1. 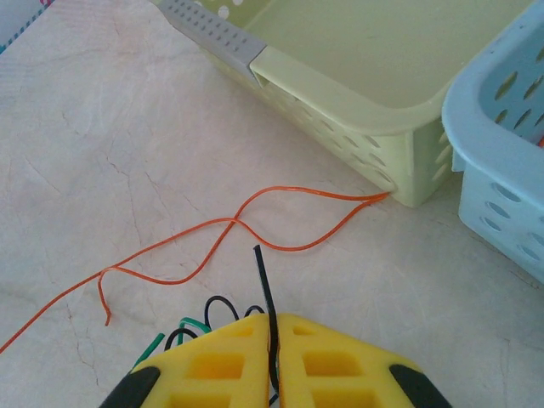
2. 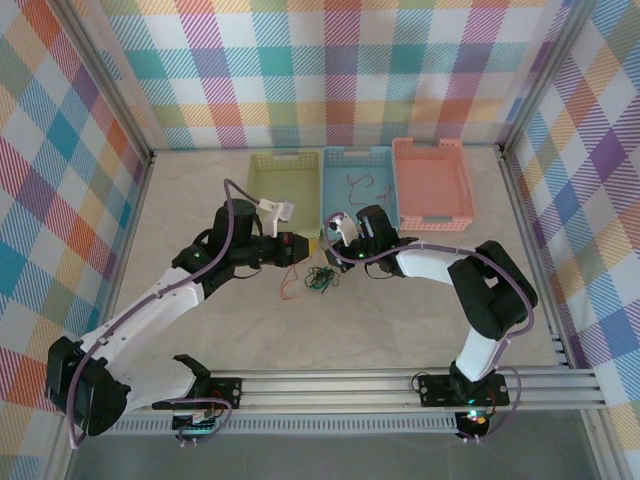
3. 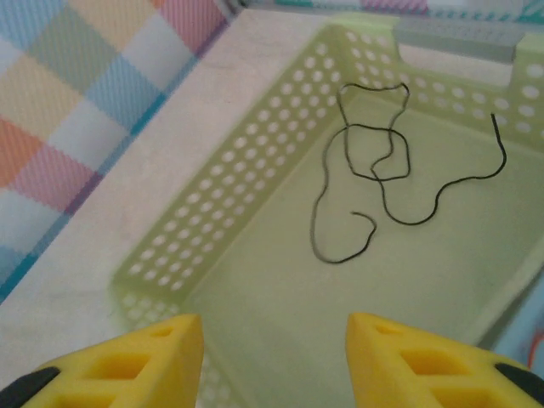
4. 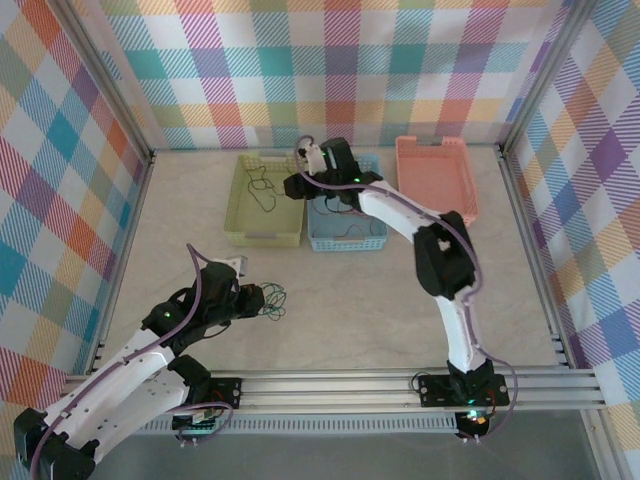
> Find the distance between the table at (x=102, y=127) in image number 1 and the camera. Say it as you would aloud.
twenty-eight centimetres
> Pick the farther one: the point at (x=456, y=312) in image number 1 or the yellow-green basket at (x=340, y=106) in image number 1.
the point at (x=456, y=312) in image number 1
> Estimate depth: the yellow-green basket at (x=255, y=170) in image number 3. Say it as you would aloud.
thirty centimetres
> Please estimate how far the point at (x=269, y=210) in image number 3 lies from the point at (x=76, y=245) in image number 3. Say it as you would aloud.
thirty-one centimetres
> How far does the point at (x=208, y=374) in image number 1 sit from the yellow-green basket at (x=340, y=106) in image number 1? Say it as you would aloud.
eight centimetres
